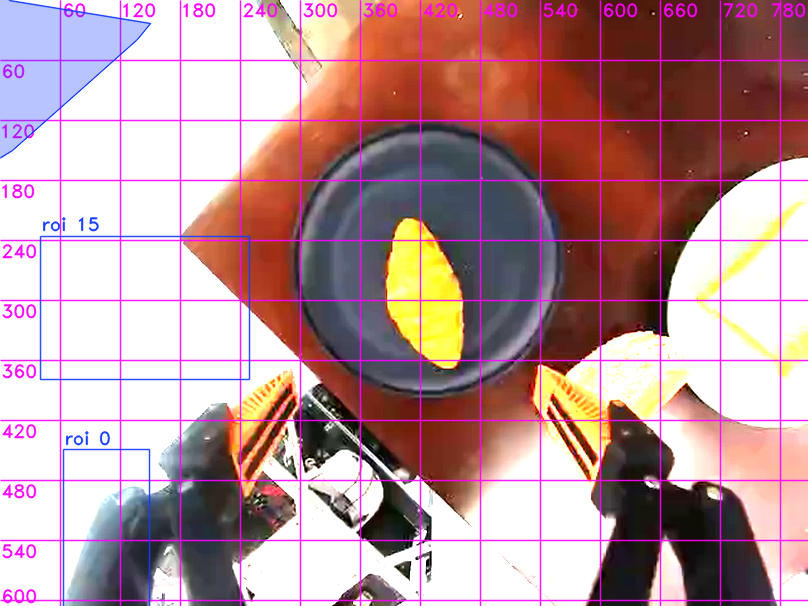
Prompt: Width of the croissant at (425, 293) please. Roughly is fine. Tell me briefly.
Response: Roughly 0.07 meters.

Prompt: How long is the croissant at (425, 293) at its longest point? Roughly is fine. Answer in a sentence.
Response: It measures roughly 0.12 meters.

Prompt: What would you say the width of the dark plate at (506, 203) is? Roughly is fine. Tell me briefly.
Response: Looks like 0.25 meters.

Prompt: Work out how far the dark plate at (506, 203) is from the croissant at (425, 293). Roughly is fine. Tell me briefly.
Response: ~0.12 meters

